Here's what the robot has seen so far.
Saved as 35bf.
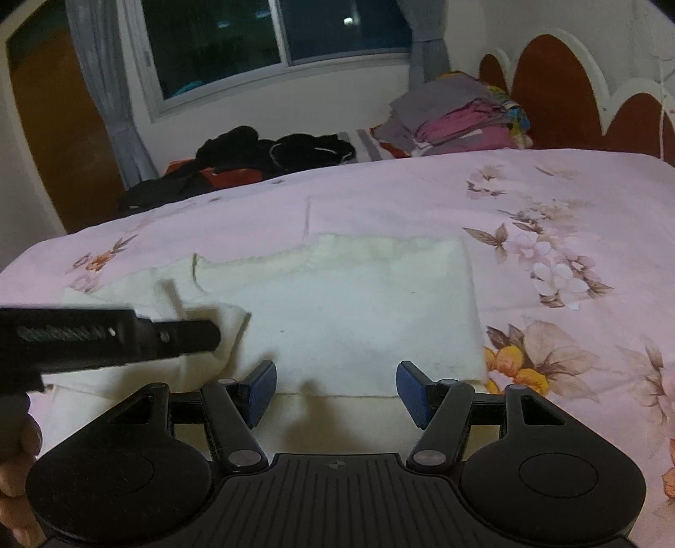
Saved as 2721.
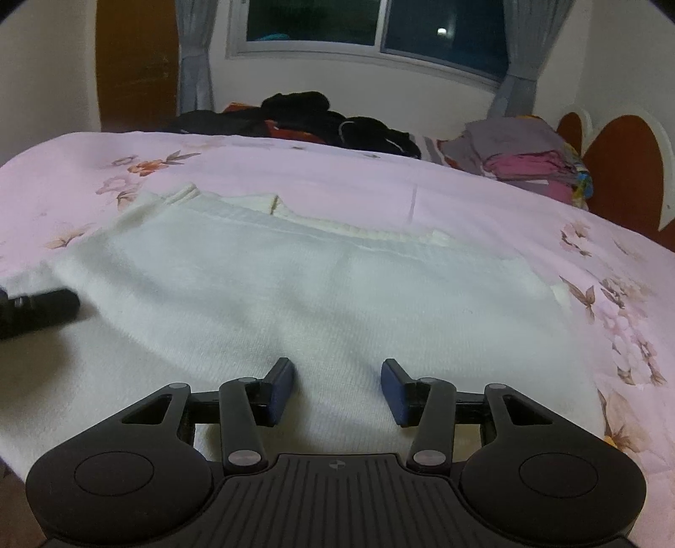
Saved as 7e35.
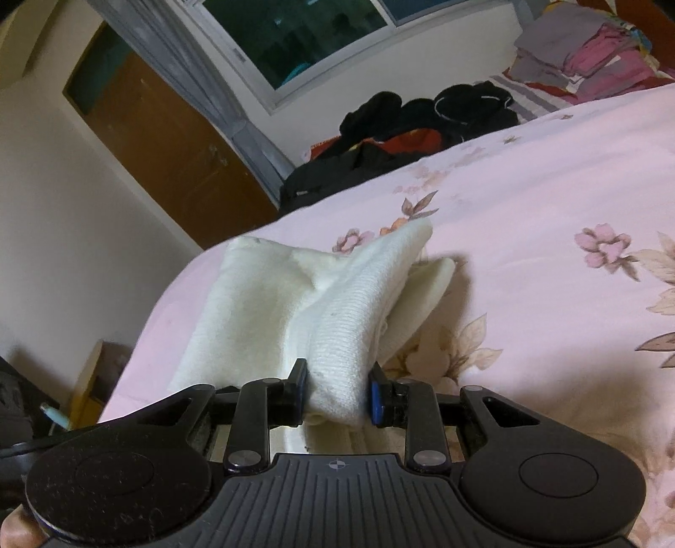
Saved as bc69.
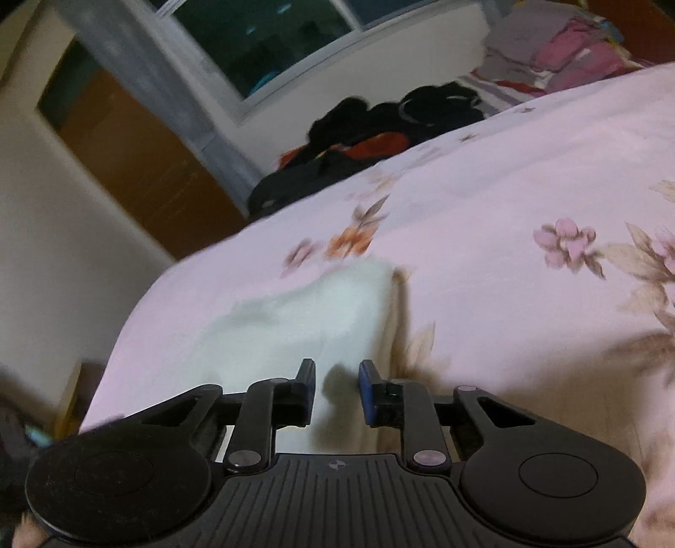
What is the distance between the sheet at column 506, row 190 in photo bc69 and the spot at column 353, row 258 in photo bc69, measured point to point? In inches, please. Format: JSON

{"estimate_in": 6.2}

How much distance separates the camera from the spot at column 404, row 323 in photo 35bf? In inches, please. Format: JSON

{"estimate_in": 8.8}

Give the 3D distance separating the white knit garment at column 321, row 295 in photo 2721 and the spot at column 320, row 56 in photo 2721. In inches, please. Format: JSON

{"estimate_in": 72.4}

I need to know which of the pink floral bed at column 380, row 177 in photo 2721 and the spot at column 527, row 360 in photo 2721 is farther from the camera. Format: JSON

{"estimate": "pink floral bed at column 380, row 177 in photo 2721"}

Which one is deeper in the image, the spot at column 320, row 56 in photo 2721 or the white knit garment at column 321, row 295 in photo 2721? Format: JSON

{"estimate": "spot at column 320, row 56 in photo 2721"}

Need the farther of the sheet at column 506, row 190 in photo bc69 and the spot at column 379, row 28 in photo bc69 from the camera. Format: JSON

{"estimate": "spot at column 379, row 28 in photo bc69"}

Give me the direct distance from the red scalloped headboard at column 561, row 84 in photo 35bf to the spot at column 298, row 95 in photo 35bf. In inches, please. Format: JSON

{"estimate_in": 54.8}

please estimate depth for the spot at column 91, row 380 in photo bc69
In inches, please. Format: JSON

{"estimate_in": 55.4}

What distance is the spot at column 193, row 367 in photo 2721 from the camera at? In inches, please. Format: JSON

{"estimate_in": 5.4}

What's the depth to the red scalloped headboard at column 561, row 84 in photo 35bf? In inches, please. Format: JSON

{"estimate_in": 31.6}

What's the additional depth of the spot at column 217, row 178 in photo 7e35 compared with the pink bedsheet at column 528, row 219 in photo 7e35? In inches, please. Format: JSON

{"estimate_in": 70.8}

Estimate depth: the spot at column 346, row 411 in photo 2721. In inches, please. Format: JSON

{"estimate_in": 5.5}

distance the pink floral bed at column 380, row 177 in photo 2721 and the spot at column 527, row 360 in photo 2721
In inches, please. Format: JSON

{"estimate_in": 10.1}

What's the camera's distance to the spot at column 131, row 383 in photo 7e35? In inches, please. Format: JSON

{"estimate_in": 17.3}

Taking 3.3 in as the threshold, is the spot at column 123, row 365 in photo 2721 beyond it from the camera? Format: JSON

{"estimate": true}

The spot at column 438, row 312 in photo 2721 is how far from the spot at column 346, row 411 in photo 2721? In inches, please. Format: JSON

{"estimate_in": 3.7}

